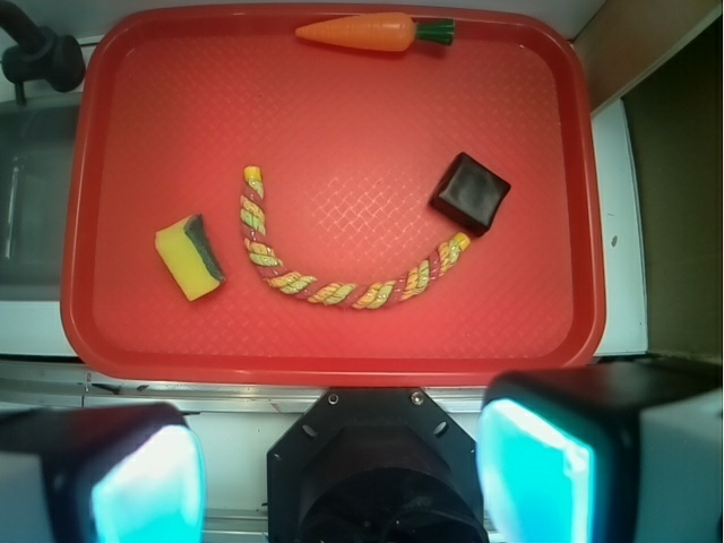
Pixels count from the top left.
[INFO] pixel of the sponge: (190, 256)
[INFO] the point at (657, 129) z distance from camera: 29.8 centimeters.
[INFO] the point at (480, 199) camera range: 27.5 centimeters.
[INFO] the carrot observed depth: 29.3 centimeters.
